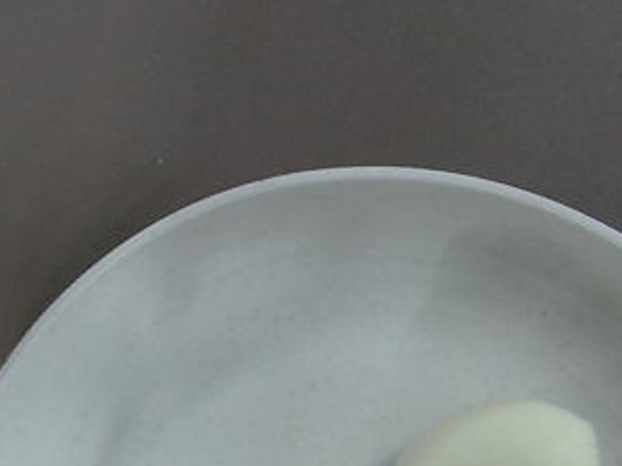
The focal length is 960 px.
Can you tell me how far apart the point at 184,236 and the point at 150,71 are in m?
0.061

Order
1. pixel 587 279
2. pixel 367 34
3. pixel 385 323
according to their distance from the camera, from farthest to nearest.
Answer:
pixel 367 34, pixel 385 323, pixel 587 279

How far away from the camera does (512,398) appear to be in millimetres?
228

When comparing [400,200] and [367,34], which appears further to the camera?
[367,34]

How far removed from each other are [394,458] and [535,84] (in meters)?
0.100

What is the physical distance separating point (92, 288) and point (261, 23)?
88 mm

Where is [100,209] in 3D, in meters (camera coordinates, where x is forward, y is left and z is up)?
(0.261, 0.058, 0.007)

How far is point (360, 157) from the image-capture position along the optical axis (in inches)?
9.89

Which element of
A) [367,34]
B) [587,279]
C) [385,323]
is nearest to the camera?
[587,279]

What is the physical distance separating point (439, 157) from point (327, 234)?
0.128 feet

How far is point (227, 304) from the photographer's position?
0.780ft

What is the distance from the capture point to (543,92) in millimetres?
246

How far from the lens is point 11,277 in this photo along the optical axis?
0.261 meters

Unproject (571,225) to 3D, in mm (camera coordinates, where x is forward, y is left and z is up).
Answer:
(211, -56, 2)

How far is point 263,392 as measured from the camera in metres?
0.238

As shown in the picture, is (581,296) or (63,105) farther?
(63,105)

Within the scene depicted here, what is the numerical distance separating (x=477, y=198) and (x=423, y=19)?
0.063m

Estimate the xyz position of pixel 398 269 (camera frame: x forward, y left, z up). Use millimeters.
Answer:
(232, -21, -9)

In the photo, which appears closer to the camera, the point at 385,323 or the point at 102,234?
the point at 385,323

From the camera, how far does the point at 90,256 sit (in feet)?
0.848

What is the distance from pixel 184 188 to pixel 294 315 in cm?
4.8

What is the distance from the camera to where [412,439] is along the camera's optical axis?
231mm

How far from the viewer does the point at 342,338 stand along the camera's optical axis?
237mm
